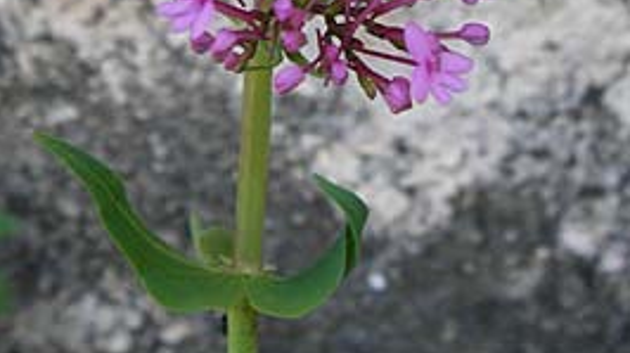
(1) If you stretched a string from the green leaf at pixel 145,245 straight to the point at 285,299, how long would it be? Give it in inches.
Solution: Approximately 0.8 in.
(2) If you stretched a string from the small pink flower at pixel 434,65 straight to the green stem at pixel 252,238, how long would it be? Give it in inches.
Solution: Approximately 1.9 in.
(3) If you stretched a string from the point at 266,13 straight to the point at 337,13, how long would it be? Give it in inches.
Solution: Approximately 0.4 in.
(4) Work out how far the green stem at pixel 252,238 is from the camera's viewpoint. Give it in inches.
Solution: That's 13.1 in.
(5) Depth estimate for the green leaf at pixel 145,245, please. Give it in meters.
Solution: It's about 0.323 m away.
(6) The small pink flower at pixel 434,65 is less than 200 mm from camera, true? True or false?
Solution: false
